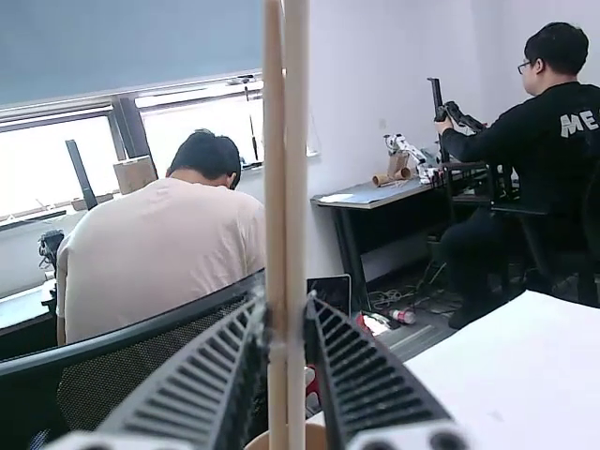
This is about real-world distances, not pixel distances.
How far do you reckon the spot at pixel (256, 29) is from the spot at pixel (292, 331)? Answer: 252.6 centimeters
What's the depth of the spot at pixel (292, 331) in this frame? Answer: 12.9 centimeters
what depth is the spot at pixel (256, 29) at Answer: 237.4 centimeters
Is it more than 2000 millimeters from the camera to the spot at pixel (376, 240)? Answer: yes
